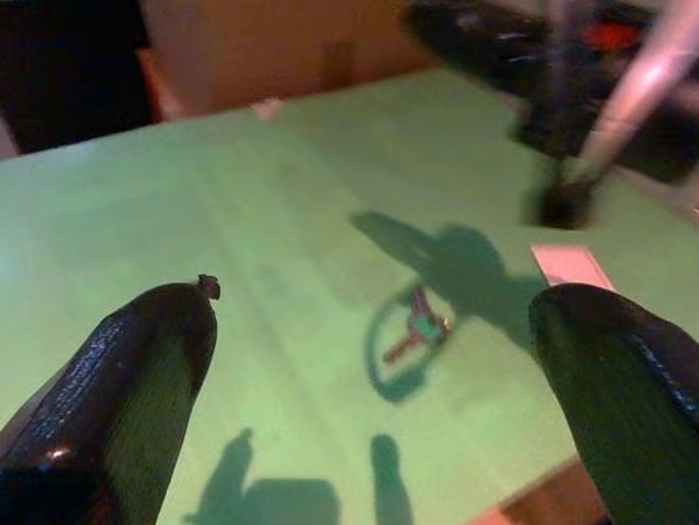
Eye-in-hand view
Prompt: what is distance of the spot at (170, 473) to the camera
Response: 81 millimeters.

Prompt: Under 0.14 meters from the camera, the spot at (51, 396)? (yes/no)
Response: Yes.

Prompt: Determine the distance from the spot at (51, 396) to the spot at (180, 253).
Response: 365 millimeters.

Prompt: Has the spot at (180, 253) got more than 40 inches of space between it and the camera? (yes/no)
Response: No.

